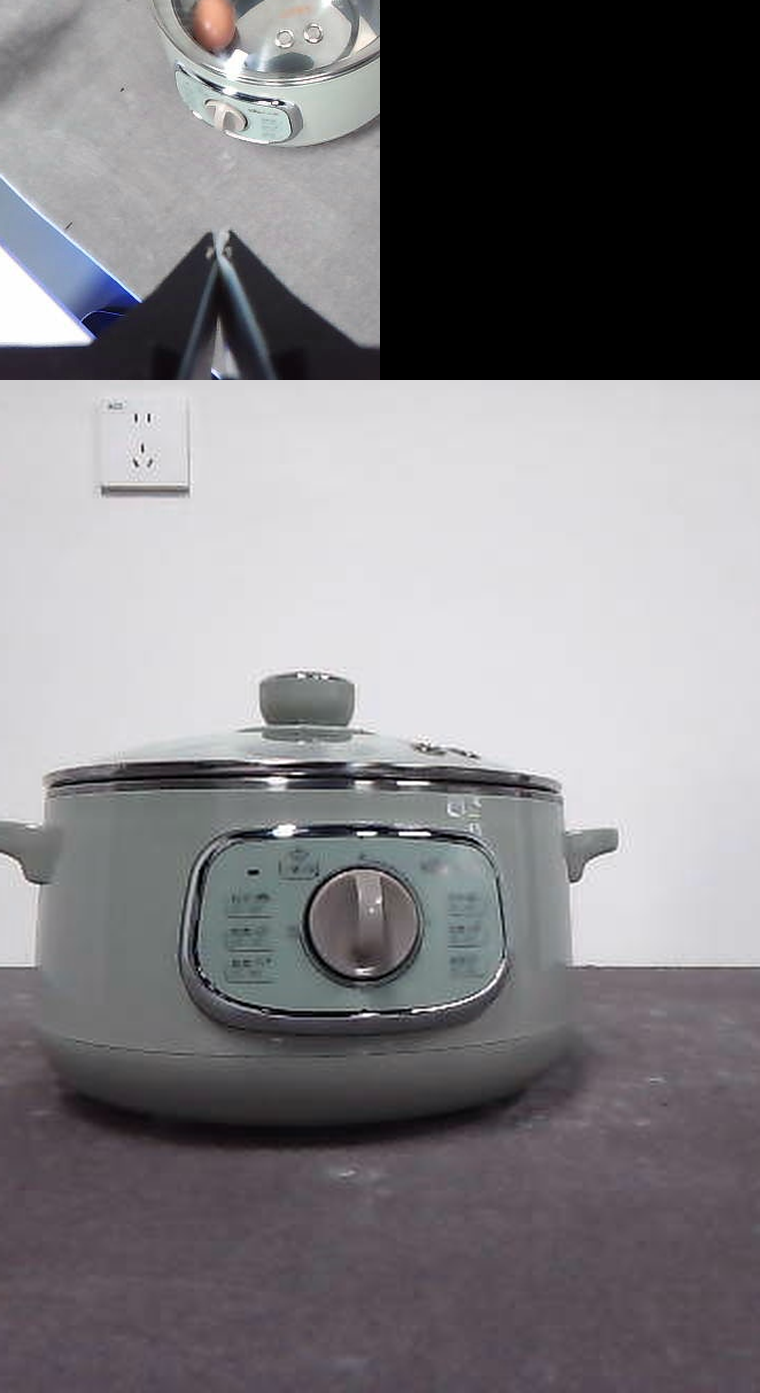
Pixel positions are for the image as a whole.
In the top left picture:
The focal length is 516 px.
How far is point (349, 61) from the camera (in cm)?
39.0
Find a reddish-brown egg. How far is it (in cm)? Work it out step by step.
Pixel: (214, 22)
Edges: (193, 22), (234, 22)
Span in pixels = 234 − 193 = 41 px
Physical span ≈ 3.9 cm
Distance from the camera = focal length × physical span ÷ span in pixels = 516 × 3.9 ÷ 41 = 49.1 cm
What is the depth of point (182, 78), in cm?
44.4
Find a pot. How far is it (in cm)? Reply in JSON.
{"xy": [303, 101], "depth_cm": 40.7}
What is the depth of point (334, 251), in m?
0.467
